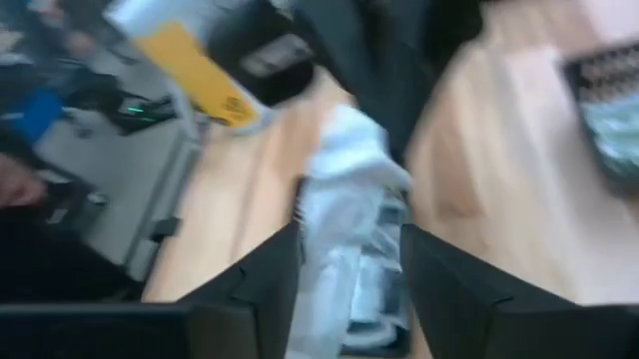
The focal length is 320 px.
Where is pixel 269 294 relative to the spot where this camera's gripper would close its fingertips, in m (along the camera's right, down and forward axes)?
(-0.021, 0.005, -0.044)

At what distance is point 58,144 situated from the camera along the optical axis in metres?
3.275

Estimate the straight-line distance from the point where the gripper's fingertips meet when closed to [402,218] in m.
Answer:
0.193

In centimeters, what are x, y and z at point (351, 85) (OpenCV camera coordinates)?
(1.4, -4.4, 14.7)

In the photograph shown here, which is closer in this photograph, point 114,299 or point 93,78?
point 114,299

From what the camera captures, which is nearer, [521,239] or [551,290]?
[551,290]

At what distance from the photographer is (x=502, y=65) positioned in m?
0.344

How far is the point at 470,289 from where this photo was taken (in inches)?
2.51

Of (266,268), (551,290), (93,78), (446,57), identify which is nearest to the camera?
(266,268)

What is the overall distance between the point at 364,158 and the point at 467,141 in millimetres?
233

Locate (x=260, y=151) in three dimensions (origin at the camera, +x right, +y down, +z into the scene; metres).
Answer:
(-0.088, -0.044, 0.463)

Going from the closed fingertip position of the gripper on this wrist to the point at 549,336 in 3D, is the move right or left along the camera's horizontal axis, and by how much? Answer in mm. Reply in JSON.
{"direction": "right", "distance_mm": 22}

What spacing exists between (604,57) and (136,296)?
54.4 cm

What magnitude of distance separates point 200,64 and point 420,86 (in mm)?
339

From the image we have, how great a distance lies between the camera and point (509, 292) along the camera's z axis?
6.1 centimetres

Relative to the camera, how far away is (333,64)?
0.154 meters

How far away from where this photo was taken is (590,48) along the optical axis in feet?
1.002

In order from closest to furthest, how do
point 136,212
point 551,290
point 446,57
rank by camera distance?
point 446,57
point 551,290
point 136,212

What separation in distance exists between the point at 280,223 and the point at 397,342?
0.606 feet

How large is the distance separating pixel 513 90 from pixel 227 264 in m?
0.362

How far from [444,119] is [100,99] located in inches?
25.24

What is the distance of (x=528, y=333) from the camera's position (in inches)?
1.94

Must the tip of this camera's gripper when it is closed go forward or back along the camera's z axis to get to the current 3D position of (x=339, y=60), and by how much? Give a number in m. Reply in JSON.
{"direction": "forward", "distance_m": 0.040}

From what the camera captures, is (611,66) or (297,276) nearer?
(297,276)

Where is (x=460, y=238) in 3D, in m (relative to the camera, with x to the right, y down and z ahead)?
(0.117, 0.048, 0.268)

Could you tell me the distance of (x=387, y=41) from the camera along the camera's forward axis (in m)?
0.142

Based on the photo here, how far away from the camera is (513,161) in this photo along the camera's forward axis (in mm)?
282
